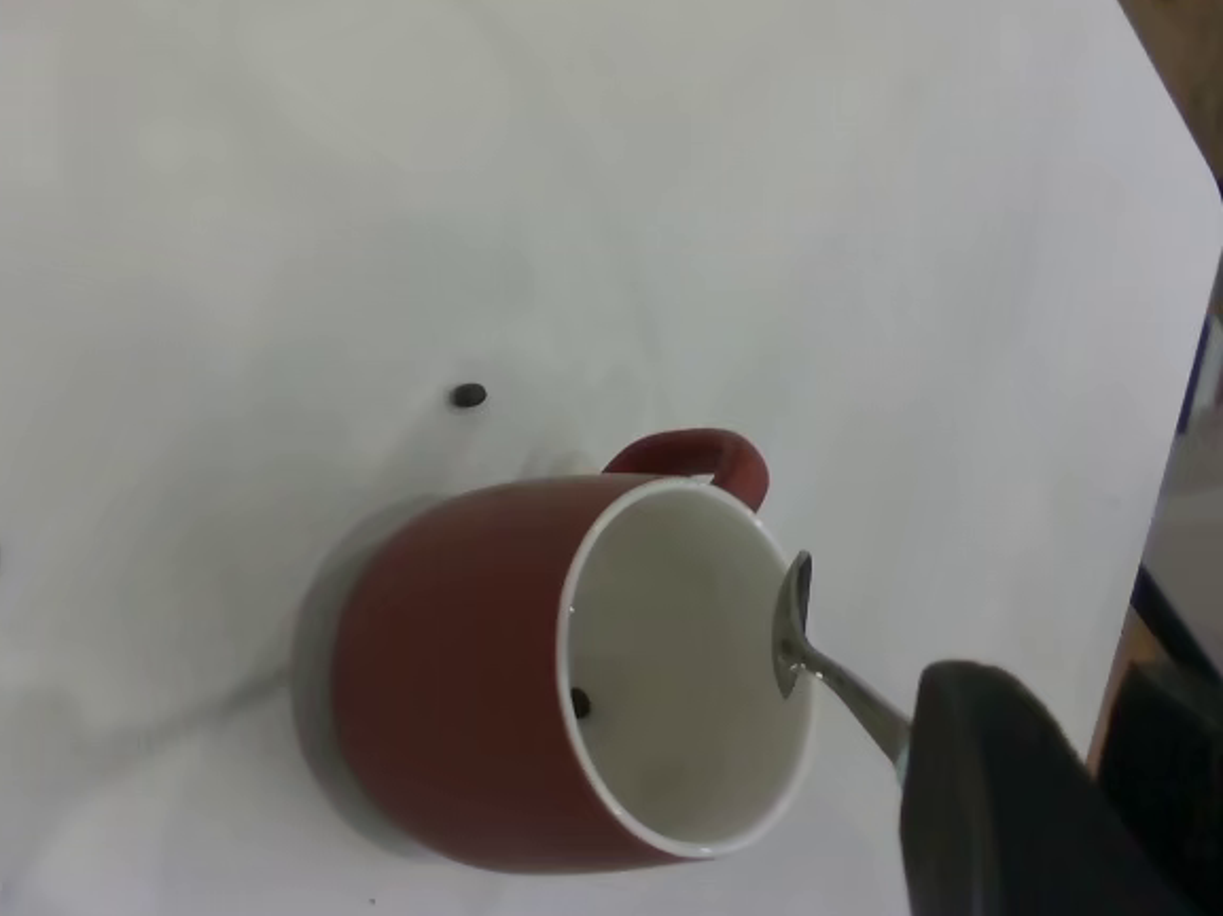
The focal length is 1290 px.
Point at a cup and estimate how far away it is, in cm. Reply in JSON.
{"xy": [556, 698], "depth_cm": 24.6}
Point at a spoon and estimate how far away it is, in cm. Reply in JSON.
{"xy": [787, 645], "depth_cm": 28.9}
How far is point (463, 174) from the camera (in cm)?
36.4
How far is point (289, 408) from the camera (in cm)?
31.8
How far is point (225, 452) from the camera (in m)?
0.305
